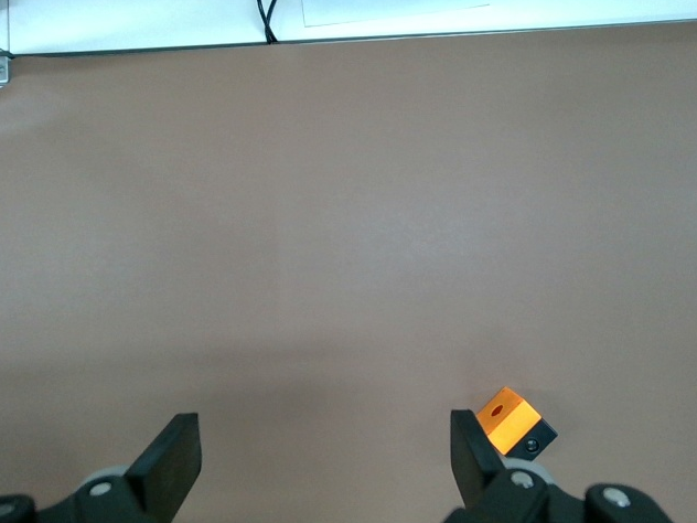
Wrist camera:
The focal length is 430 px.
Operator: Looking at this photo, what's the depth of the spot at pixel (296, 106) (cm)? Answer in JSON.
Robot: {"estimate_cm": 65.6}
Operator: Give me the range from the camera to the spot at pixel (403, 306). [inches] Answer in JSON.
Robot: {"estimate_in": 25.2}
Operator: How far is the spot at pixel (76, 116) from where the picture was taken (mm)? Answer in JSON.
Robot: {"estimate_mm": 665}
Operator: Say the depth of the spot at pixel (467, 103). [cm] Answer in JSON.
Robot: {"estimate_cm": 64.9}
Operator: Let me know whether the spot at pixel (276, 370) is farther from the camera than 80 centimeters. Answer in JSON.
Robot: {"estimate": false}
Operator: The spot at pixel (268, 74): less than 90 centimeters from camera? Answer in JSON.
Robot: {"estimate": true}
